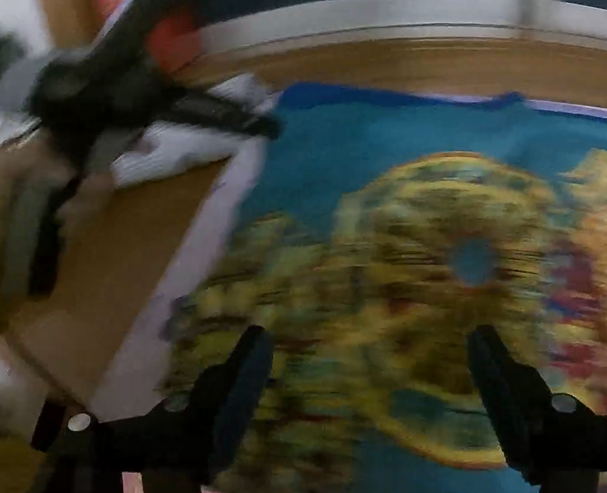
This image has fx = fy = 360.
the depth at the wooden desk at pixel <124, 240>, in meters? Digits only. 0.393
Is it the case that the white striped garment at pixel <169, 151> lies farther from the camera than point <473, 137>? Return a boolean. True
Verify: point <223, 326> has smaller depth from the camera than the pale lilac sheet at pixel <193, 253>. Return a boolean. True
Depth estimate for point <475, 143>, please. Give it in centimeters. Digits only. 32.7
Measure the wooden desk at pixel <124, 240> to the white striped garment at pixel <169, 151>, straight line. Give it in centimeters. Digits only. 12.7
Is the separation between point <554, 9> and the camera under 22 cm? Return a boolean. False
